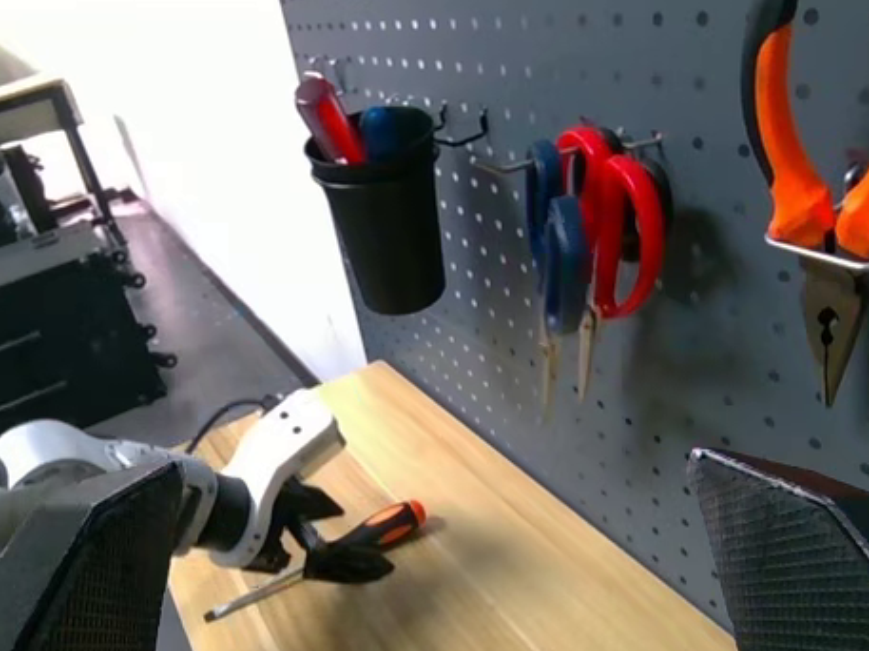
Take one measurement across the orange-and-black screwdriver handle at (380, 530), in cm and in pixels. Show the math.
Physical size ≈ 6.2 cm
Opposite edges: (353, 547), (422, 507)
Size in pixels = √((422 − 353)² + (547 − 507)²) = 80 px
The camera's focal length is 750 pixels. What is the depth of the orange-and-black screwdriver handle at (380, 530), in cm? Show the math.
Distance from the camera = focal length × physical size ÷ size in pixels = 750 × 6.2 ÷ 80 = 58.1 cm
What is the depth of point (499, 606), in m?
0.51
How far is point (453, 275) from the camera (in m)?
0.56
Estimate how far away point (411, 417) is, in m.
0.71
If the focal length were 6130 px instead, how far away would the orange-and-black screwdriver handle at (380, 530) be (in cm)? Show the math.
Distance from the camera = focal length × physical size ÷ size in pixels = 6130 × 6.2 ÷ 80 = 475.1 cm
